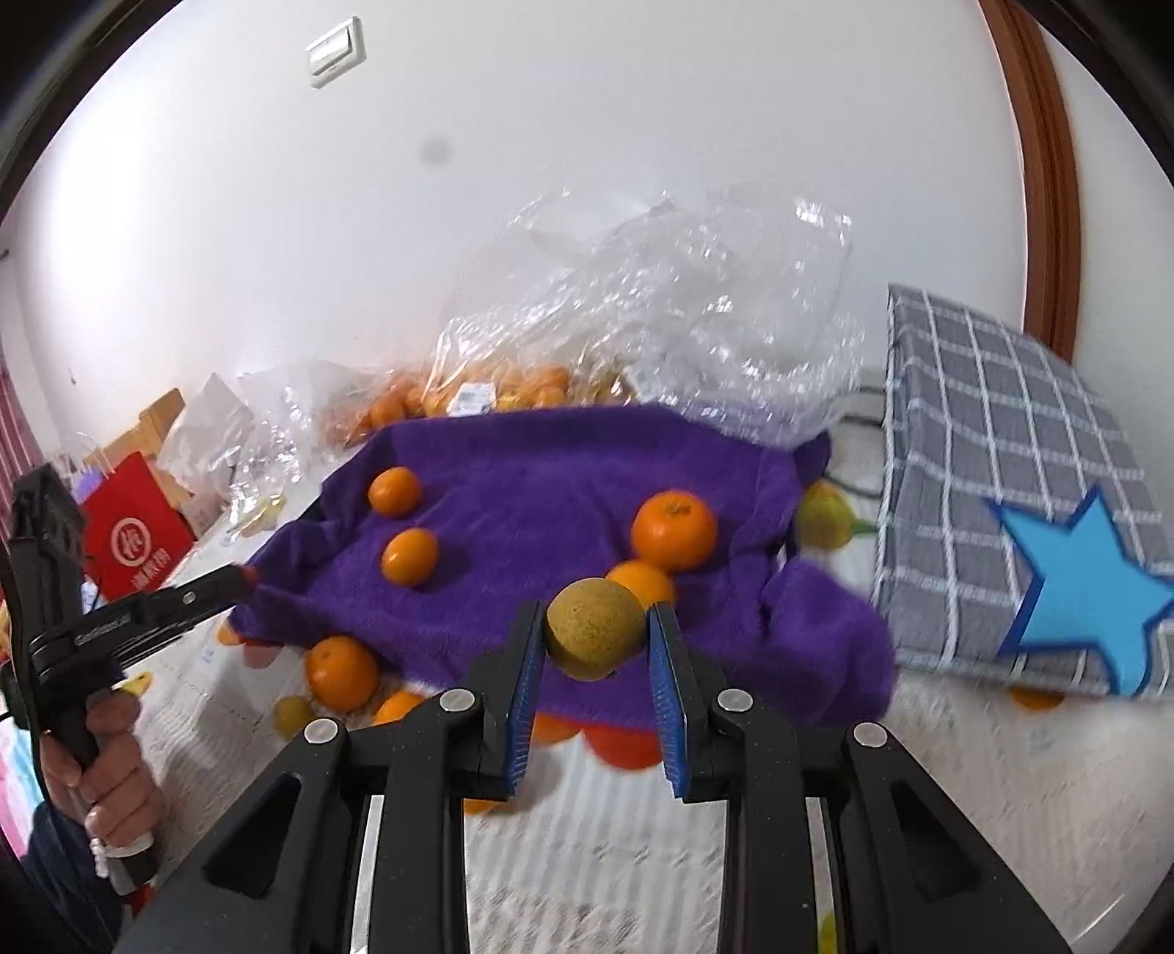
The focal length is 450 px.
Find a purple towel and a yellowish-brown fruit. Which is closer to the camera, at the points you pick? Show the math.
Purple towel: pixel (532, 498), depth ≈ 30.6 cm
Yellowish-brown fruit: pixel (596, 630), depth ≈ 10.5 cm
Depths: 10.5 < 30.6
Closer: yellowish-brown fruit
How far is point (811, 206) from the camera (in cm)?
20.8
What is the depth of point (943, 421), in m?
0.22
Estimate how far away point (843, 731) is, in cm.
6.9
